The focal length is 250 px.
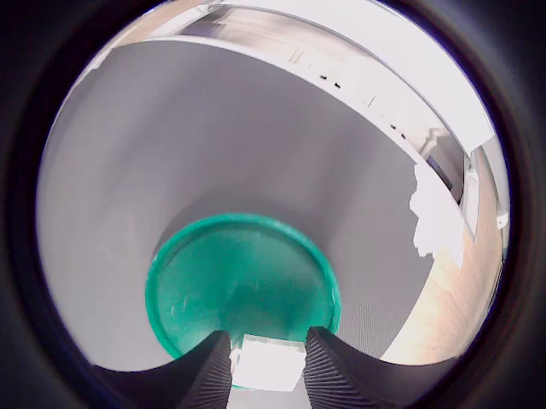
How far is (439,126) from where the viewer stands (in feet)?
0.539

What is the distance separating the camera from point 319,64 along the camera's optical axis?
0.618 feet

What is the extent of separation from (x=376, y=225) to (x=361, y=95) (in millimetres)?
160

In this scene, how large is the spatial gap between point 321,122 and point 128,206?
0.096 m

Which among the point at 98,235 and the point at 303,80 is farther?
the point at 303,80

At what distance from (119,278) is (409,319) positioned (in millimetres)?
163

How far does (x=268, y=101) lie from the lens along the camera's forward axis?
0.100 metres

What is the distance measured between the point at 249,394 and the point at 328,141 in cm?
13.9

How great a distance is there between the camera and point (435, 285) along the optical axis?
112 millimetres

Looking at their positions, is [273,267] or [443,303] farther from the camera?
[443,303]

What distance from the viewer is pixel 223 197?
9.4 centimetres

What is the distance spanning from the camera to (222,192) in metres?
0.094

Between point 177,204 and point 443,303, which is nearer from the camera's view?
point 177,204

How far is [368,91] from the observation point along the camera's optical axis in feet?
0.636

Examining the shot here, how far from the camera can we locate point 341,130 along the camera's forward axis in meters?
0.105

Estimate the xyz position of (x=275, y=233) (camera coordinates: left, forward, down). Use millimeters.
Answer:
(0, 93, 9)

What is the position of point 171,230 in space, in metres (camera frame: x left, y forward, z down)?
(0.042, 0.090, 0.008)

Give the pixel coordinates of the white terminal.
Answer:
(269,364)

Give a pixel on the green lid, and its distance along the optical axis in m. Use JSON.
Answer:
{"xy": [243, 285], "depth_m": 0.092}
